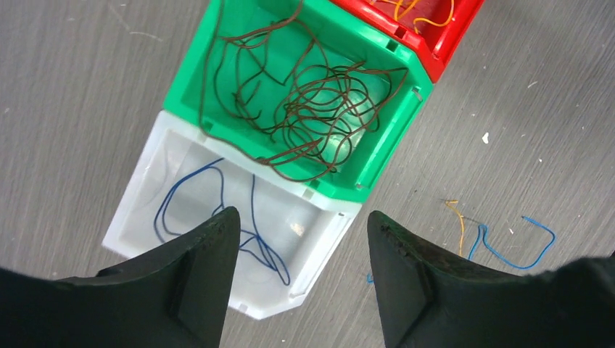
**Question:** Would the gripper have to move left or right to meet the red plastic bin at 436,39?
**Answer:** right

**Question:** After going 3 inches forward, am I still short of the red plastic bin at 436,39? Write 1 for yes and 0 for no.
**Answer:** 1

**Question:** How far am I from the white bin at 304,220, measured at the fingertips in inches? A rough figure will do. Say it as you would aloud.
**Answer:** seven inches

